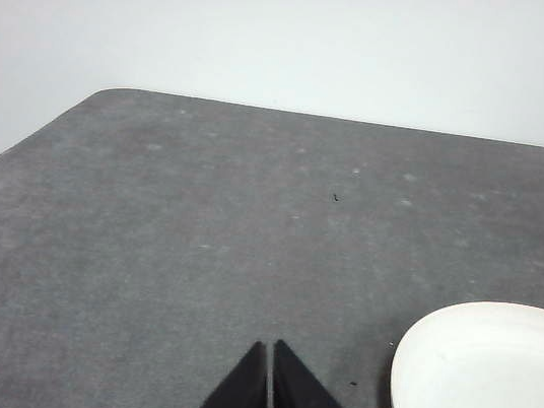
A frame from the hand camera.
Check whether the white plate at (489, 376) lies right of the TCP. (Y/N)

Y

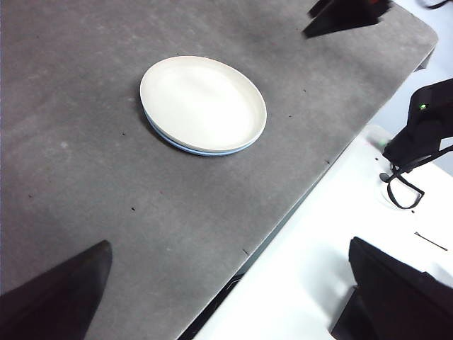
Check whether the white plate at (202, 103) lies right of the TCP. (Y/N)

N

